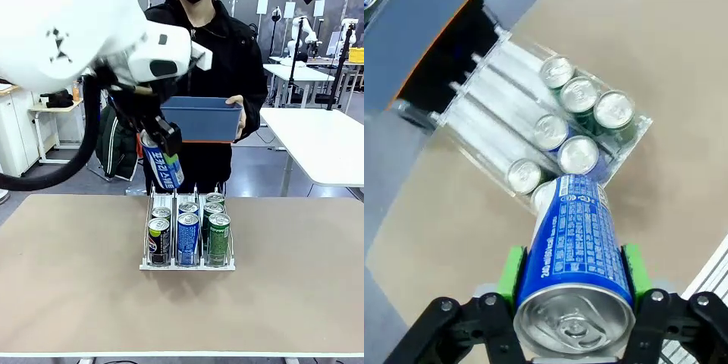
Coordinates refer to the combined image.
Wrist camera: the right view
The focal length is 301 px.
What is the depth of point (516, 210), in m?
0.55
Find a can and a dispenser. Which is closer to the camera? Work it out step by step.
Can: at (573, 253), depth ~ 11.6 cm
Dispenser: at (486, 89), depth ~ 59.9 cm
Compare the depths: 11.6 < 59.9
Closer: can
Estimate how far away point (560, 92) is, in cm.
42.2
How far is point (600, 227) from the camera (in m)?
0.14
